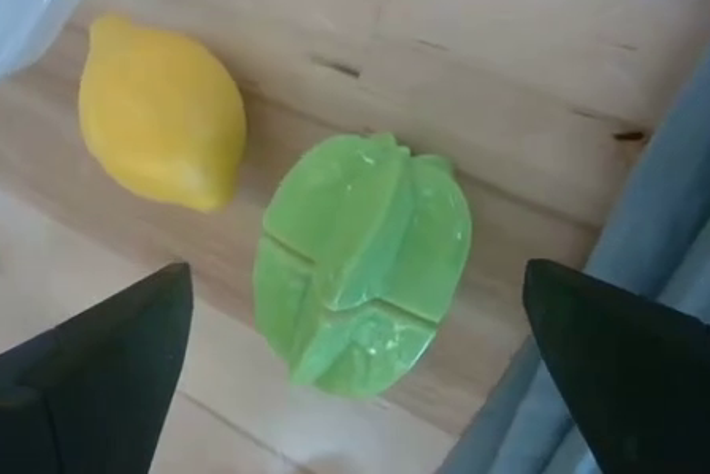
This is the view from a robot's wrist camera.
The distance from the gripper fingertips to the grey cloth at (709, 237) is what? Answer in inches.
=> approximately 3 inches
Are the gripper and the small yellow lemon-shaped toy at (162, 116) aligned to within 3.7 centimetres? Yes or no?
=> no
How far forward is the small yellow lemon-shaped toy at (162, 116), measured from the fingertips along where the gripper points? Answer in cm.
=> approximately 3 centimetres
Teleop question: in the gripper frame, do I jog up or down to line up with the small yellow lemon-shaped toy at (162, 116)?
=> up
